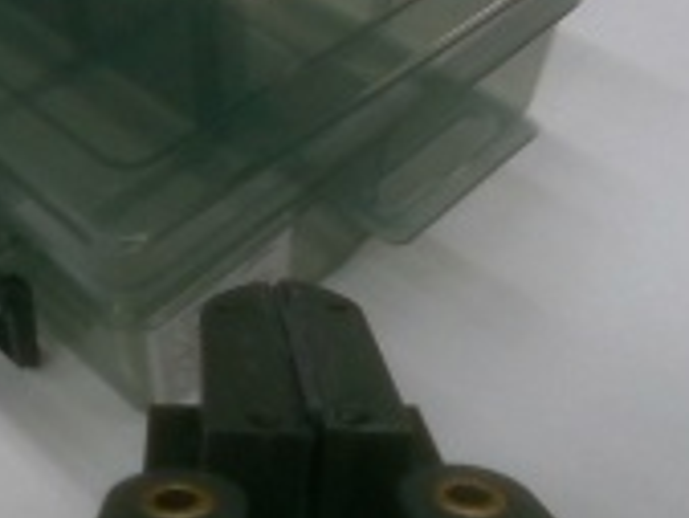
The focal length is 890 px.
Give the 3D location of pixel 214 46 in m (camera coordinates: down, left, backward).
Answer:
(-0.047, 0.029, -0.198)

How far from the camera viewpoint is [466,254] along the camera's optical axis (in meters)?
0.20

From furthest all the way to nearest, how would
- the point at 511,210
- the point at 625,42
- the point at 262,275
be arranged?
1. the point at 625,42
2. the point at 511,210
3. the point at 262,275

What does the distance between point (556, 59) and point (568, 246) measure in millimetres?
67

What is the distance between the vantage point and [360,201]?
0.17 metres

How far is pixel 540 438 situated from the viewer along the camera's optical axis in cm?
17.6

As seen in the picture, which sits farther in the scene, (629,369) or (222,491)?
(629,369)

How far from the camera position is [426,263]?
0.20 m

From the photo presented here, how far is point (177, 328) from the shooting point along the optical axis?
14.8 cm

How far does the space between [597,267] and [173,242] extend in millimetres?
103

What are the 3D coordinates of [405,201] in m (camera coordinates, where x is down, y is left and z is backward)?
(-0.010, -0.010, -0.163)

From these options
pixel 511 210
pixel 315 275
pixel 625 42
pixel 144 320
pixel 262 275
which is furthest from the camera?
pixel 625 42

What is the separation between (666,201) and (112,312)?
139 mm

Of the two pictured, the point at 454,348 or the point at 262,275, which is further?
the point at 454,348

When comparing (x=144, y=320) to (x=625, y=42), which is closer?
(x=144, y=320)

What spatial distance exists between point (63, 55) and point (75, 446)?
0.387ft

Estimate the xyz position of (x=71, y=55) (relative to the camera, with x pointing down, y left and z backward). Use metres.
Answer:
(-0.055, 0.074, -0.233)

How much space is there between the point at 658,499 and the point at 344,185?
0.08m

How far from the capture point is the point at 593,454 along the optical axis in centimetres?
17.5

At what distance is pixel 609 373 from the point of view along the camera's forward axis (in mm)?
188

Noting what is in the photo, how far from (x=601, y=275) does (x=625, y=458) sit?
0.04 meters

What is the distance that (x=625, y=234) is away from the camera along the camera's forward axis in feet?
0.70

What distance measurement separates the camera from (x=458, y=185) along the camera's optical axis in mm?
165
